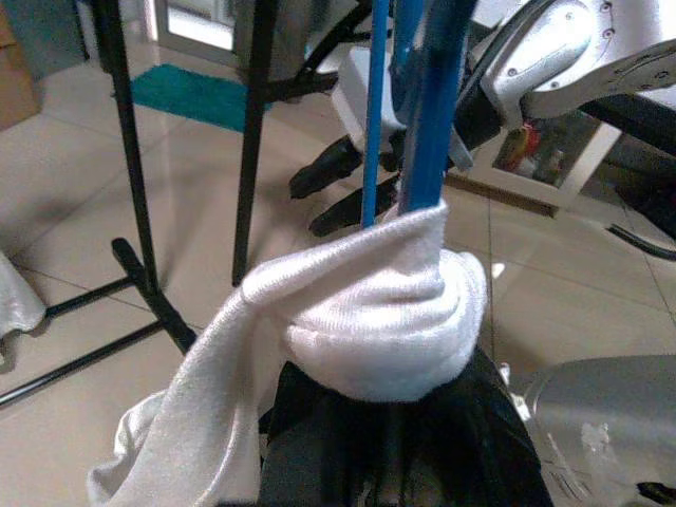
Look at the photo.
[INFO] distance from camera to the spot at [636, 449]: 10.9 inches.
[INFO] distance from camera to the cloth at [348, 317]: 2.3 inches.
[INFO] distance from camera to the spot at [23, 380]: 30.1 inches.
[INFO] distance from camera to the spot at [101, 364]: 31.4 inches.
